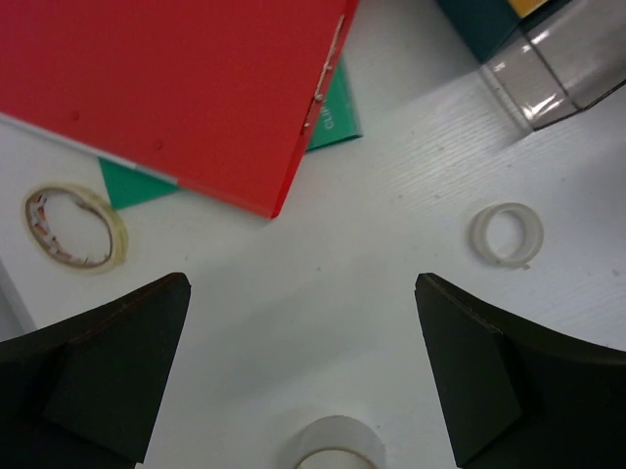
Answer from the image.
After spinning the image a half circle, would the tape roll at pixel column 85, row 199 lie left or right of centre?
Right.
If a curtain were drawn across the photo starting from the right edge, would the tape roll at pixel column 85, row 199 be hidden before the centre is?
No.
